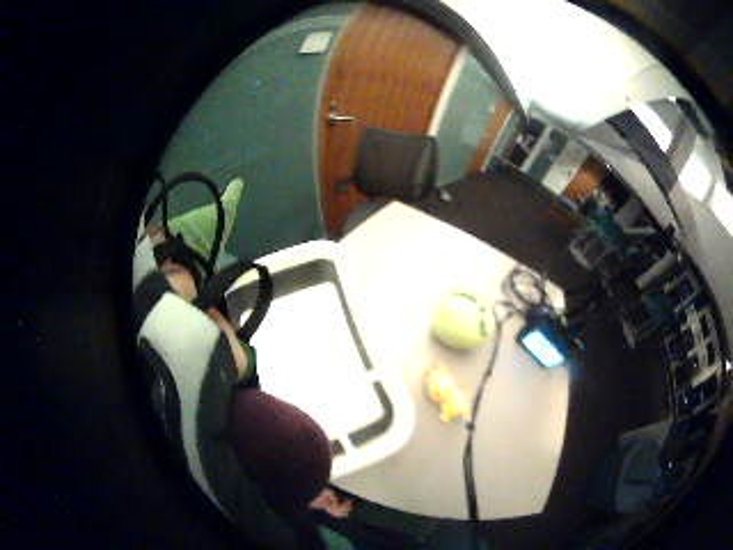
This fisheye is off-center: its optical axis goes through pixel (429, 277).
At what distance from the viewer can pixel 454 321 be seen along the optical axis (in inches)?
13.08

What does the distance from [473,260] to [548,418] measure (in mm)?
496

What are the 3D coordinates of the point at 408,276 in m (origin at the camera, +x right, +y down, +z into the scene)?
(-0.053, -0.003, 0.480)

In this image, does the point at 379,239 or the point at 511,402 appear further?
the point at 379,239

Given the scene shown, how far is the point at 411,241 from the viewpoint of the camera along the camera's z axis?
560mm

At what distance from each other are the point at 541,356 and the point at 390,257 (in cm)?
47.1

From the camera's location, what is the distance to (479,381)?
0.35 m

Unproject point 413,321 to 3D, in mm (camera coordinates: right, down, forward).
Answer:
(-36, 99, 409)

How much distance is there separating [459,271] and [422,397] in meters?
0.34

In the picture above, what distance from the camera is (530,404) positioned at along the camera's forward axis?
0.33 m

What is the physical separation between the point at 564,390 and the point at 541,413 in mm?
103

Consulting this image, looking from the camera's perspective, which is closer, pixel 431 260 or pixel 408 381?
pixel 408 381

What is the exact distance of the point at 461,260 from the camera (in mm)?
555

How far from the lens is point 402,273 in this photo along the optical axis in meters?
0.48

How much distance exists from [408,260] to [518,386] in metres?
0.43

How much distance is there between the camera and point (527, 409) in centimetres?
32.3

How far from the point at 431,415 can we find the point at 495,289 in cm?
36.7

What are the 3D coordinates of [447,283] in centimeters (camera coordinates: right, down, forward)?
(4.7, 1.5, 49.3)

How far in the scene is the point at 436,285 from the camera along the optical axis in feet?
1.58

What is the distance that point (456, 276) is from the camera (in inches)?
20.26
